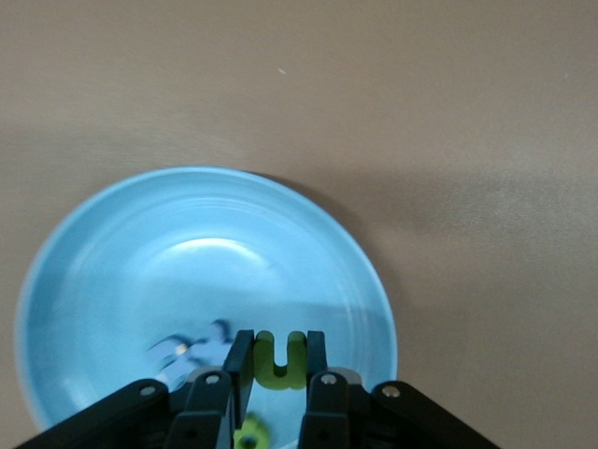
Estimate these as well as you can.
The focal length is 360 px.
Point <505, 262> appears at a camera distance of 203 millimetres.
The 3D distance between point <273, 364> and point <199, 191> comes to 94 millimetres.
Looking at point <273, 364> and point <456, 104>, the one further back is point <456, 104>.
